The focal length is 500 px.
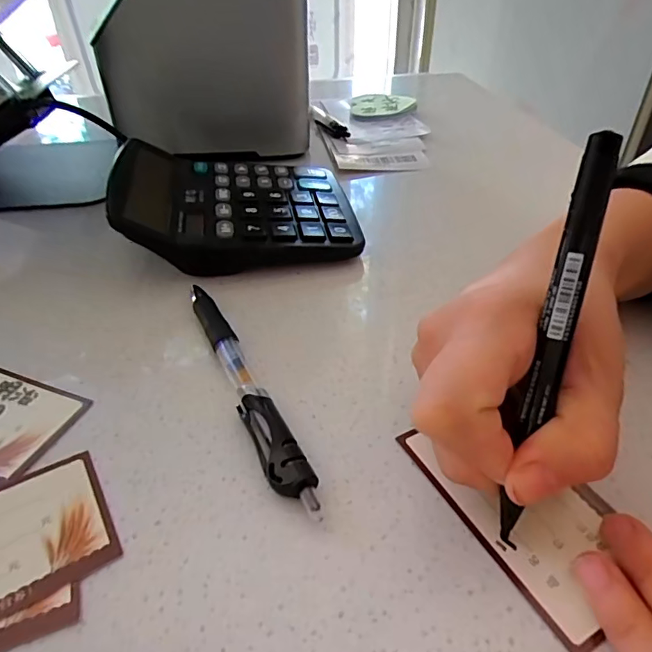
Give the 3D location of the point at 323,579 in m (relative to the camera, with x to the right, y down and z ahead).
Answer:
(-0.001, 0.081, 0.161)

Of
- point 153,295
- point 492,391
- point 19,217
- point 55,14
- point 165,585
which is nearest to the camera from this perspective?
point 492,391

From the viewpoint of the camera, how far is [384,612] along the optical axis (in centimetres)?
15.3

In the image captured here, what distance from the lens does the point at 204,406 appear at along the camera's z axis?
21.7cm

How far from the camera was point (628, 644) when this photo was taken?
0.14 metres

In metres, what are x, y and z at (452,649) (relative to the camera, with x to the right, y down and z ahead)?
(0.037, 0.094, 0.146)

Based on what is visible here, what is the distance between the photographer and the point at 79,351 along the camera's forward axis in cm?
24.4

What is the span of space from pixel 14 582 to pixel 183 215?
19.5 centimetres

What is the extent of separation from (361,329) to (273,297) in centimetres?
5.4

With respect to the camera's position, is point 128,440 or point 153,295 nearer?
point 128,440

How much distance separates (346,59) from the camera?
4.582ft

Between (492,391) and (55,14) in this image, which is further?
(55,14)

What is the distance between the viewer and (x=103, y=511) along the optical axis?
0.18 metres

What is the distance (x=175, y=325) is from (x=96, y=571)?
124mm

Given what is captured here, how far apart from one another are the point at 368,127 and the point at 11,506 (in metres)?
0.41

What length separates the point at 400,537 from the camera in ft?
0.56

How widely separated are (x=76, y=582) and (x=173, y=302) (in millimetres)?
146

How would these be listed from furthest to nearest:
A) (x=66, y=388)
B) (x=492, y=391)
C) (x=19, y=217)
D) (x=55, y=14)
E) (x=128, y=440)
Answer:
1. (x=55, y=14)
2. (x=19, y=217)
3. (x=66, y=388)
4. (x=128, y=440)
5. (x=492, y=391)

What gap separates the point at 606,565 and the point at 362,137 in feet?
1.26

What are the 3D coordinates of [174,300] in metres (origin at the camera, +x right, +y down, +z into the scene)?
(-0.082, -0.014, 0.271)

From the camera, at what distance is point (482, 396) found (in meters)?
0.14

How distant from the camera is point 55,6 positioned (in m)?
1.14
